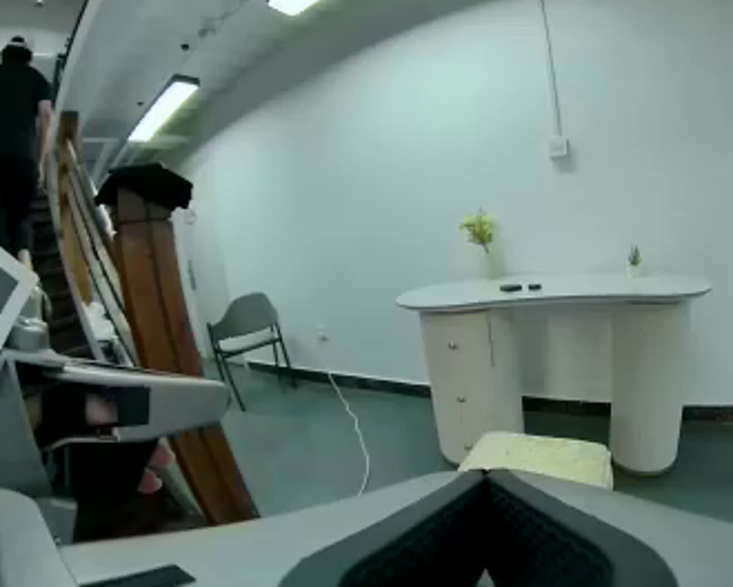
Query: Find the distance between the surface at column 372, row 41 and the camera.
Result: Around 1.84 m
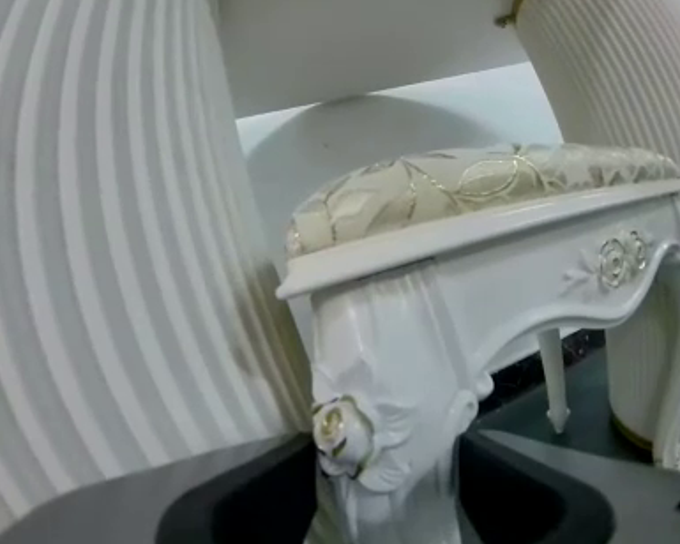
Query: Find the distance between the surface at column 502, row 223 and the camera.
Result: Around 0.08 m
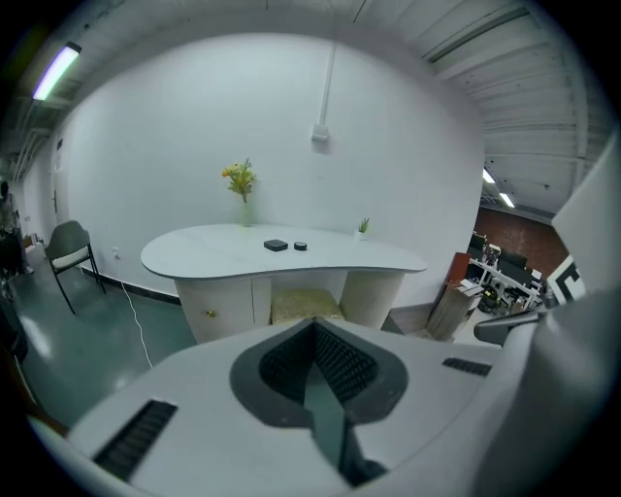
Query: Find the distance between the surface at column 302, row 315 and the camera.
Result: Around 0.69 m
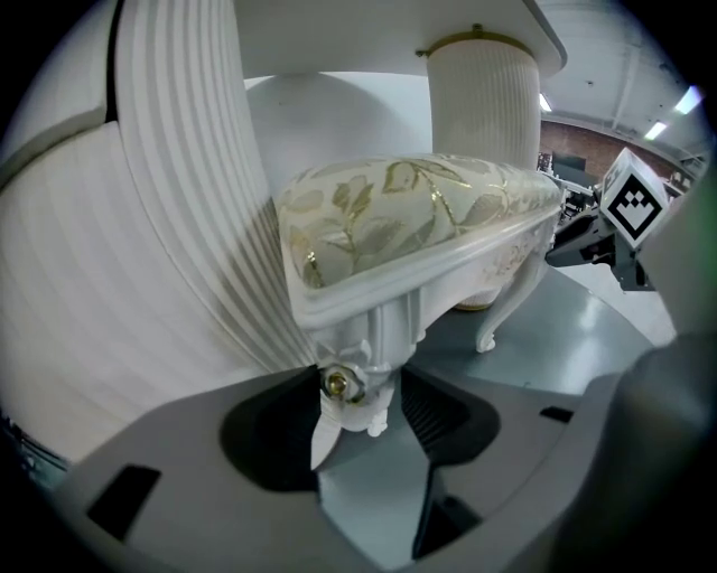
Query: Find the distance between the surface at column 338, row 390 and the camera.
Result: Around 0.07 m
